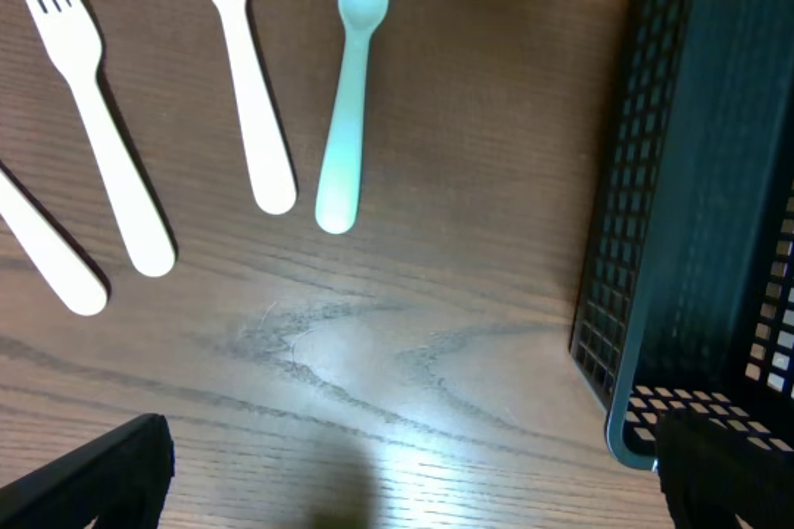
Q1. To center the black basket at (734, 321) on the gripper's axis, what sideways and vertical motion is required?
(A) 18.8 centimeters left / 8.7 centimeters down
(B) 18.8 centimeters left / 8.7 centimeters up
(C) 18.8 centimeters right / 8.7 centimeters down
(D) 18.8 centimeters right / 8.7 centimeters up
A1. C

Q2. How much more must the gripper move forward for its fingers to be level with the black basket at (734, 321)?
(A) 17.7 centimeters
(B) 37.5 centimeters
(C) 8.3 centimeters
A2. A

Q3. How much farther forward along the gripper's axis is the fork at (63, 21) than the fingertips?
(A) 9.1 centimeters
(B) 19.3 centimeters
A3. B

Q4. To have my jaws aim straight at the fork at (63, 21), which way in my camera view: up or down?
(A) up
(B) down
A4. A

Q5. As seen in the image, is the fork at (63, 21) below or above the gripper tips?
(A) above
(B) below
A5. A

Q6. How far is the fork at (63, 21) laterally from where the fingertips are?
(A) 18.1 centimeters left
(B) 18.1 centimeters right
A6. A

